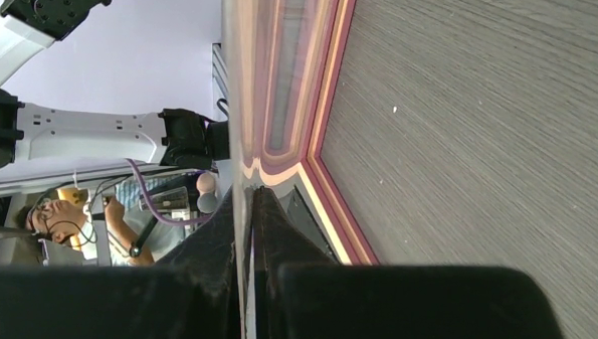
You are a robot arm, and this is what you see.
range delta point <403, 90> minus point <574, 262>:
4 inches
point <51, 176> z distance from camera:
36 inches
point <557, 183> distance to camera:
8 inches
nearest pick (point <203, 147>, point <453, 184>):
point <453, 184>
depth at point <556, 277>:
9 inches
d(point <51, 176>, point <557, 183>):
39 inches
